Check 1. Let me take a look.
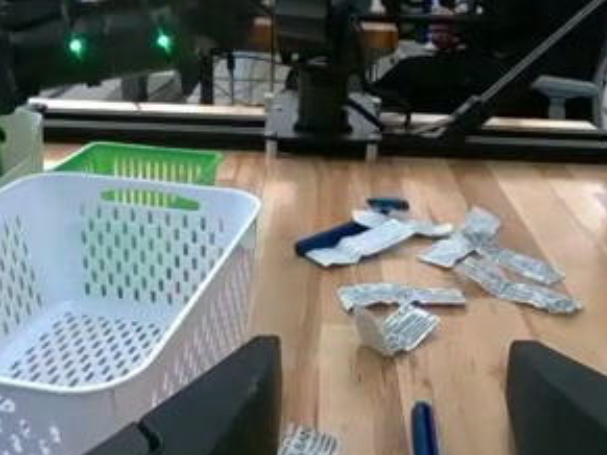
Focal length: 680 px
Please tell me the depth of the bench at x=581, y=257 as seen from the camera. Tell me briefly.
Somewhere near 19.6 inches.
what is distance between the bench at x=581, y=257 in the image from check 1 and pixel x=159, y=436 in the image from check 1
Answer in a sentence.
They're about 18.9 inches apart.
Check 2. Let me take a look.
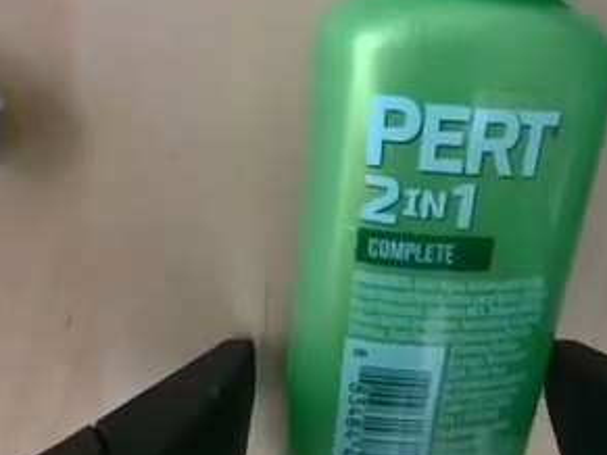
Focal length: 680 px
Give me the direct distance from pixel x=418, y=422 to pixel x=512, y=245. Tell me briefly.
Best guess: 1.0 inches.
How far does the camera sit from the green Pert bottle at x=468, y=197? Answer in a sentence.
The green Pert bottle at x=468, y=197 sits about 3.0 inches away.
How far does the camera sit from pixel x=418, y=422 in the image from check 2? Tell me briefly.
Close to 3.2 inches.
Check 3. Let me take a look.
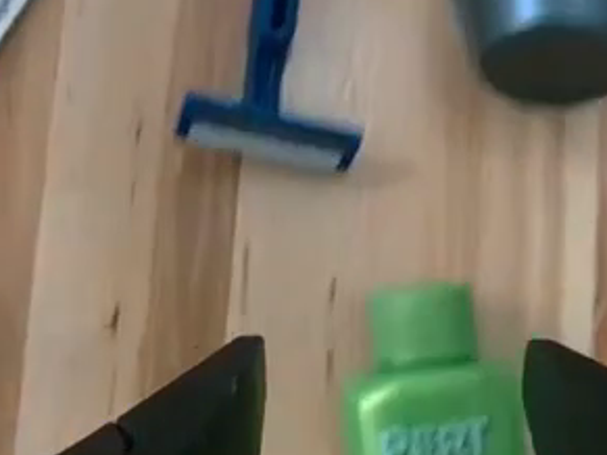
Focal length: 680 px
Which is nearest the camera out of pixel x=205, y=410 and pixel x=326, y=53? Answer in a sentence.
I'd say pixel x=205, y=410.
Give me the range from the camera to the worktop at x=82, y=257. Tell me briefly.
Roughly 6.0 inches from the viewpoint.
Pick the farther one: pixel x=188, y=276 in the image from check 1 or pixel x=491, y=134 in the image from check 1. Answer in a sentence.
I think pixel x=491, y=134 in the image from check 1.
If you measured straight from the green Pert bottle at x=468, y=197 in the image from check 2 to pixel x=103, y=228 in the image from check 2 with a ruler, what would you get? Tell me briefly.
About 1.8 inches, straight-line.
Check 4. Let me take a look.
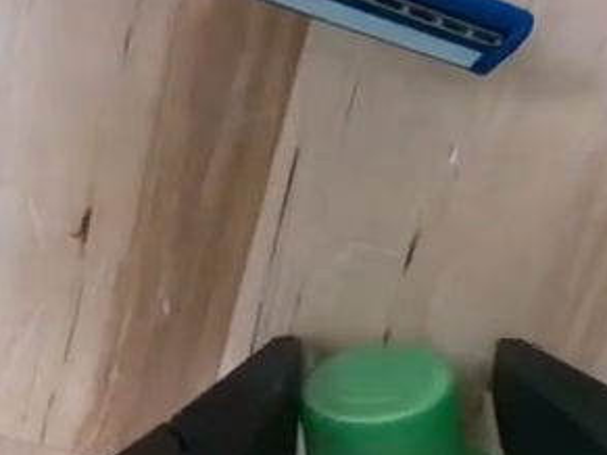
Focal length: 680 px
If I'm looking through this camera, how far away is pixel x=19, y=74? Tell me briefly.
3.6 inches or so.
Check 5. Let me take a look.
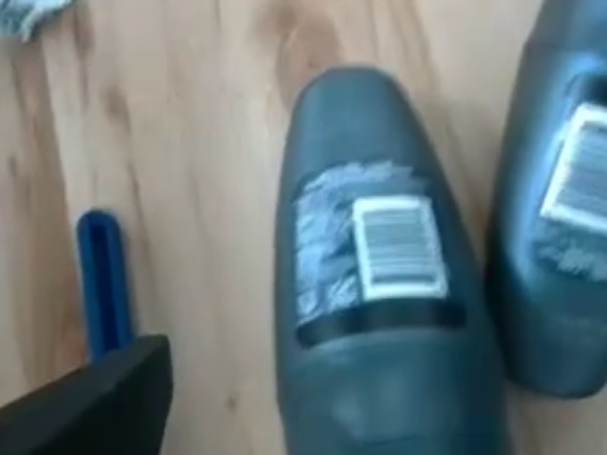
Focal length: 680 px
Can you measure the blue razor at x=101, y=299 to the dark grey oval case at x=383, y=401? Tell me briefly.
2.9 inches
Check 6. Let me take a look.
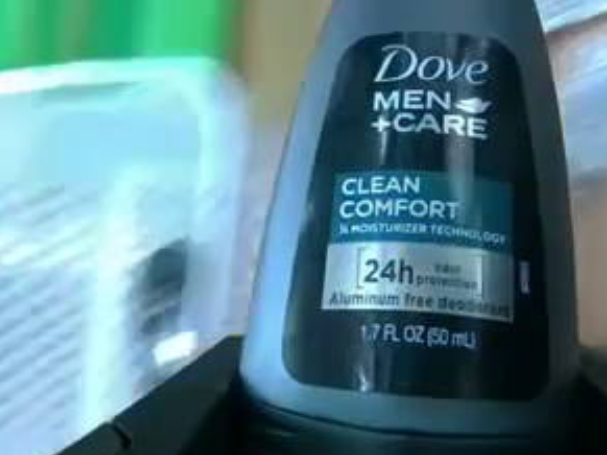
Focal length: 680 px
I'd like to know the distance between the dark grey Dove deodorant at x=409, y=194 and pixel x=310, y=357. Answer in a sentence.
I'd say 0.9 inches.
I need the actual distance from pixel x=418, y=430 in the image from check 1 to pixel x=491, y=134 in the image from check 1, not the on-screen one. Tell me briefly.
About 20.0 inches apart.
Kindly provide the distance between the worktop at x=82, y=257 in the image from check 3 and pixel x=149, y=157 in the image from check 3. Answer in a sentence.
I'd say 1.1 inches.
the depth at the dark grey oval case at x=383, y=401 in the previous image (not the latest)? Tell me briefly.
4.7 inches from the camera.
